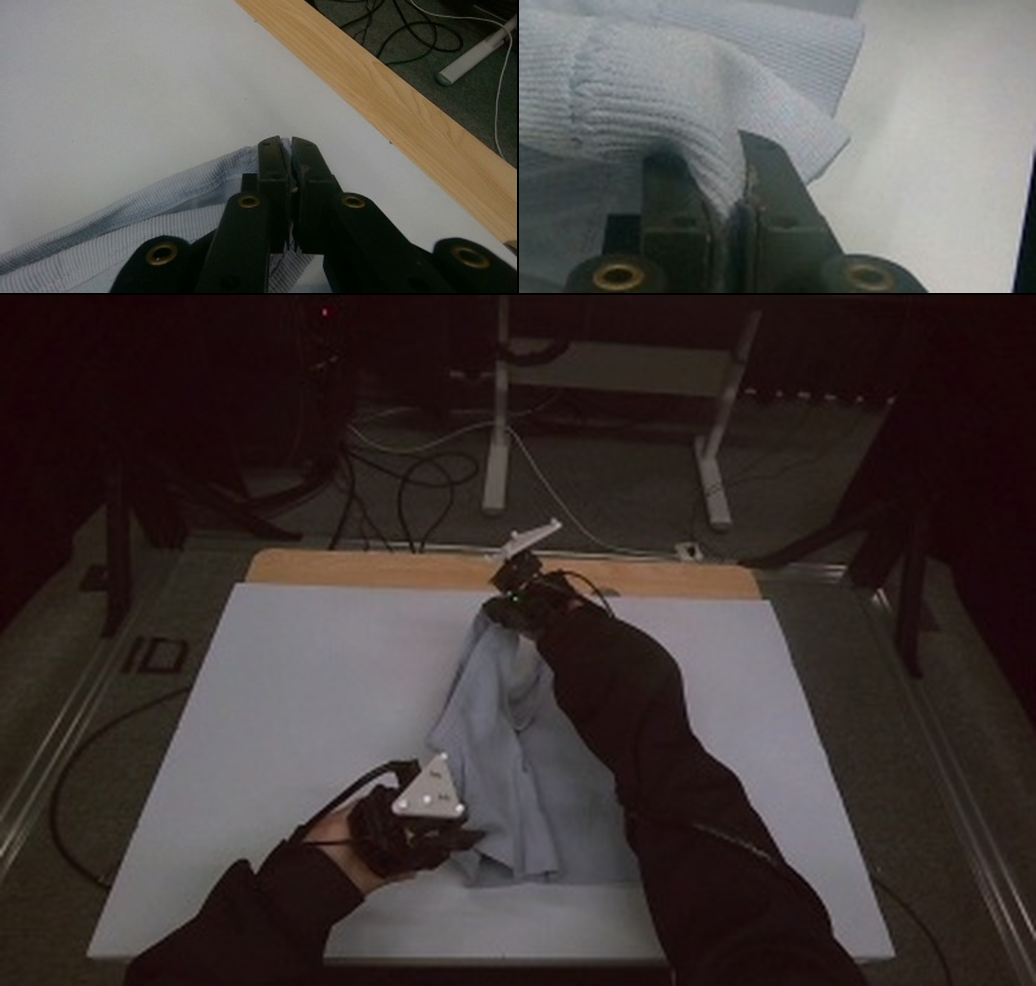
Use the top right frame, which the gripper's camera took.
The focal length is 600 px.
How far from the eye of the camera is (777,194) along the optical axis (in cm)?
9.2

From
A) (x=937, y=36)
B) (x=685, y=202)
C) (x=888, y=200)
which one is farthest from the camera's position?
(x=937, y=36)

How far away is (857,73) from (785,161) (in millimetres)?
131

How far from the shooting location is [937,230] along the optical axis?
0.206 metres

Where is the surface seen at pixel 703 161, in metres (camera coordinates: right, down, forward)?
(-0.012, 0.002, 0.094)

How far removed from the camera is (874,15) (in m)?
0.242

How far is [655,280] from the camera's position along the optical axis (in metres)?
0.070

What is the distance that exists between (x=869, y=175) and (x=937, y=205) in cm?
2.4

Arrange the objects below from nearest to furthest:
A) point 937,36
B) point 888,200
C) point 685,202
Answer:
point 685,202 < point 888,200 < point 937,36

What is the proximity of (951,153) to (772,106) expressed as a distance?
0.103 meters

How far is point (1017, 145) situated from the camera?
0.226m

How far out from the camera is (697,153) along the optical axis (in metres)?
0.094

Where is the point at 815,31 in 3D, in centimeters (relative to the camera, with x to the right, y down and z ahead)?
(1.1, -3.5, 18.9)

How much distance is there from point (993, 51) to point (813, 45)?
8.7cm

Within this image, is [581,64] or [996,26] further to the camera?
[996,26]

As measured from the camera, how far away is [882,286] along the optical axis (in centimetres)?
7.5

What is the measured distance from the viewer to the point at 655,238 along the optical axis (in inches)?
3.07

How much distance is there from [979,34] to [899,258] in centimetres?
9.7

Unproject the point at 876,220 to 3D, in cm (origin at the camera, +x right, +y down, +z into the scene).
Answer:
(3.1, 2.4, 20.4)

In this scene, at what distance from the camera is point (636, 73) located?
3.73 inches

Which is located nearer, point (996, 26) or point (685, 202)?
point (685, 202)
